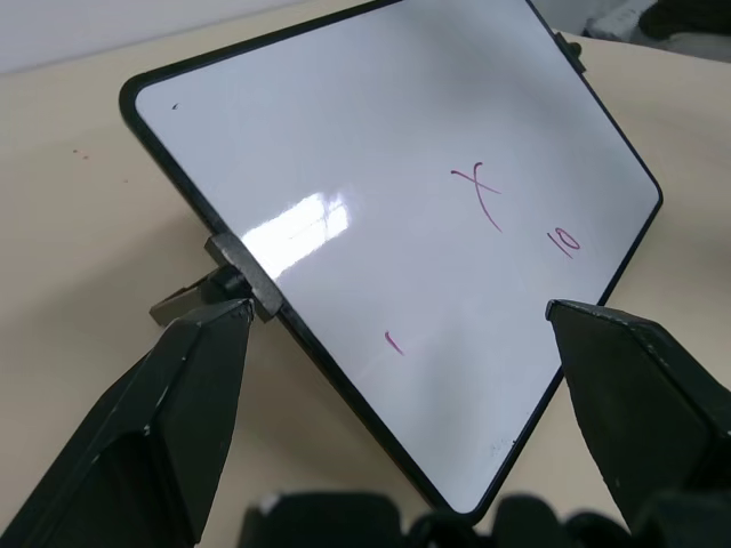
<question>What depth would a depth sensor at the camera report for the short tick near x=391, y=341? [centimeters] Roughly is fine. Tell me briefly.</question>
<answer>That's 17 centimeters.</answer>
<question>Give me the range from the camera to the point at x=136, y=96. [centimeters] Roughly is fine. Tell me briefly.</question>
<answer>15 centimeters from the camera.</answer>
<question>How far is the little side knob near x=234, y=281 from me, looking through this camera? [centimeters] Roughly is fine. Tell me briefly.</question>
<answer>I'd say 14 centimeters.</answer>
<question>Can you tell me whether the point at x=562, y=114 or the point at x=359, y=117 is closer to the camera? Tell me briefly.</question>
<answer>It's the point at x=359, y=117.</answer>
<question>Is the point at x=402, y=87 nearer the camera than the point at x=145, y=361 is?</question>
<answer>No.</answer>
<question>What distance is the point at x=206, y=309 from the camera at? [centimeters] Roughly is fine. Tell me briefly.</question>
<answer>The depth is 9 centimeters.</answer>
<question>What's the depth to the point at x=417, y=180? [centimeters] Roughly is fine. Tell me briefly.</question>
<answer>Its depth is about 20 centimeters.</answer>
